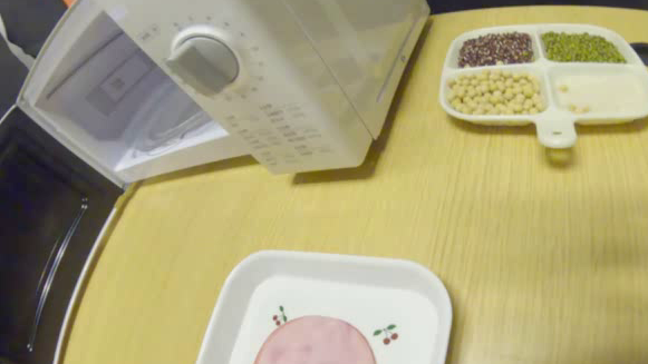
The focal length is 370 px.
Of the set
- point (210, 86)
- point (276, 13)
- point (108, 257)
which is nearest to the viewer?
point (276, 13)

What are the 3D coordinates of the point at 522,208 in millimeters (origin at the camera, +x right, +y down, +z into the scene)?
(105, 13, 170)

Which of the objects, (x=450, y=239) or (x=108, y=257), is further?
(x=108, y=257)

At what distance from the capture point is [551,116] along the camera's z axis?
0.18m

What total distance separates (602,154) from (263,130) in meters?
0.21

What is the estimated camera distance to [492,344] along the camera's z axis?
0.13 m

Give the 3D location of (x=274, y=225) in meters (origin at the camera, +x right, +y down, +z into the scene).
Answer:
(-0.037, 0.036, 0.267)

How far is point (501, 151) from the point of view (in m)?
0.20

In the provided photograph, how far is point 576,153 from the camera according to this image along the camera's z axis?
0.17m

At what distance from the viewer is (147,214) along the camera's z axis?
418 millimetres

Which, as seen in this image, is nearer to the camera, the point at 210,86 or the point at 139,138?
the point at 210,86

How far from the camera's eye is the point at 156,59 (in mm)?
191

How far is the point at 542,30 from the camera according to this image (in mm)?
259

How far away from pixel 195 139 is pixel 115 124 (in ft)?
0.72

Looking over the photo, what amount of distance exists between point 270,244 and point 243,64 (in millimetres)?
144

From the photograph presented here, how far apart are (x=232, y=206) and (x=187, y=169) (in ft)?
0.49

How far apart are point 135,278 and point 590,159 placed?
42.0cm

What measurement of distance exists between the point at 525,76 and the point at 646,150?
10.9 cm

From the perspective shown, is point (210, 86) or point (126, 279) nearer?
point (210, 86)

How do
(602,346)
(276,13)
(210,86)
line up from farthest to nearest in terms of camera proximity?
1. (210,86)
2. (276,13)
3. (602,346)

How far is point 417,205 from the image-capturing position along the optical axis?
209 mm

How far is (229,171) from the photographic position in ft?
1.20

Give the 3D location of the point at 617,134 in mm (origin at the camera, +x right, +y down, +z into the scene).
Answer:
(177, -46, 167)
